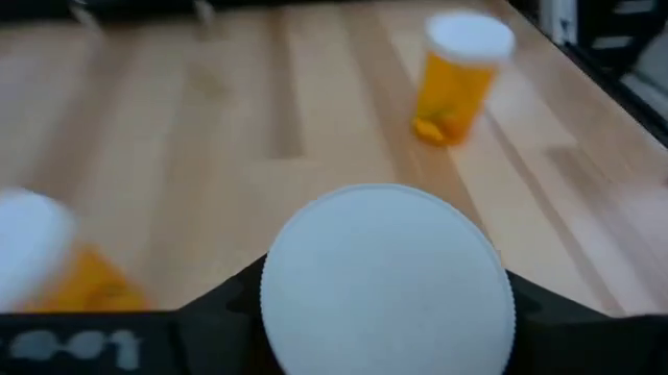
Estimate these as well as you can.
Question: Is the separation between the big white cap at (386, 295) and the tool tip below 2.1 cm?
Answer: No.

